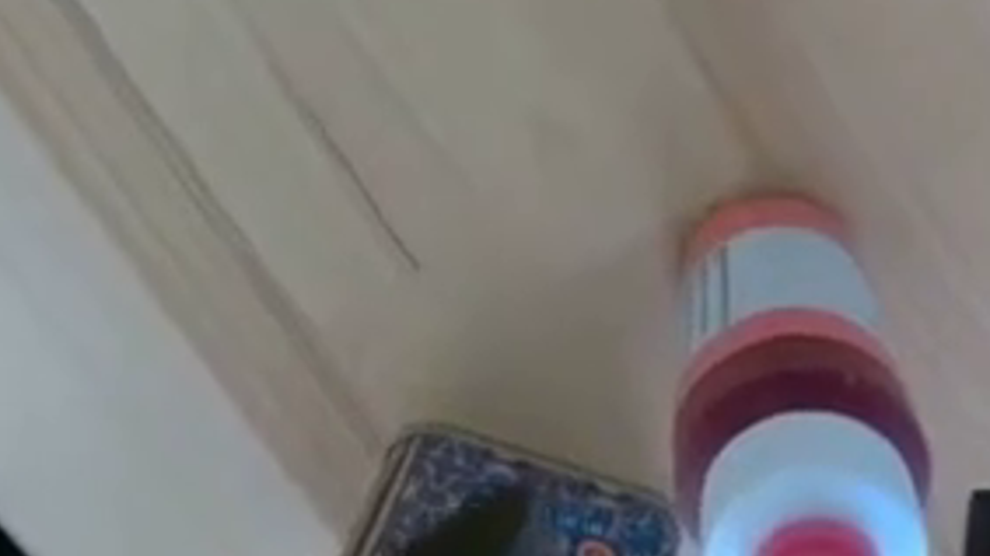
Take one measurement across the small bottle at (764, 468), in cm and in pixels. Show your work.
True size: about 3.2 cm
Edges: (676, 468), (928, 468)
Size in pixels = 928 - 676 = 252 px
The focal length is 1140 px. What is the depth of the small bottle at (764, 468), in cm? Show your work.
Distance = focal length * true size / size in pixels = 1140 * 3.2 / 252 = 14.5 cm
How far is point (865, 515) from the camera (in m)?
0.13
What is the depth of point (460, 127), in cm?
21.3
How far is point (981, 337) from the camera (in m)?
0.23
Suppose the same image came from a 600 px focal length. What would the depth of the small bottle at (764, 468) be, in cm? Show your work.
Distance = focal length * true size / size in pixels = 600 * 3.2 / 252 = 7.6 cm
